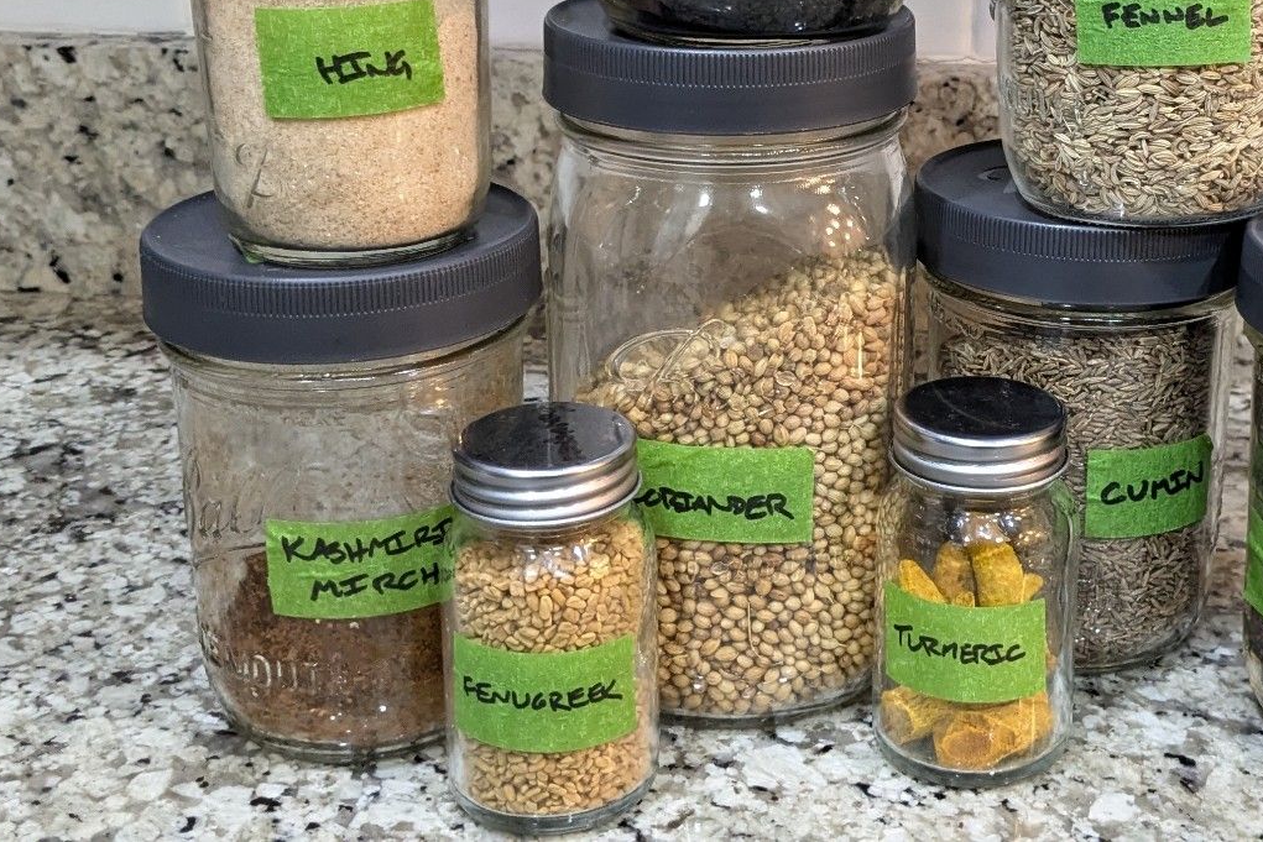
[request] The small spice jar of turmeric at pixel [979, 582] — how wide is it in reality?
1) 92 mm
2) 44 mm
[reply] 2)
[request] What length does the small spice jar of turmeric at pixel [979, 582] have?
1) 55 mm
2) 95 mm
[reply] 2)
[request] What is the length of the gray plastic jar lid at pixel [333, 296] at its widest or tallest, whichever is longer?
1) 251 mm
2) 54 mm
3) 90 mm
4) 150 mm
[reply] 3)
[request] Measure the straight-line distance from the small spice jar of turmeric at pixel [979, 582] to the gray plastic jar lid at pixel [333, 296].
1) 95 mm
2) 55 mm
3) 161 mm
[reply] 3)
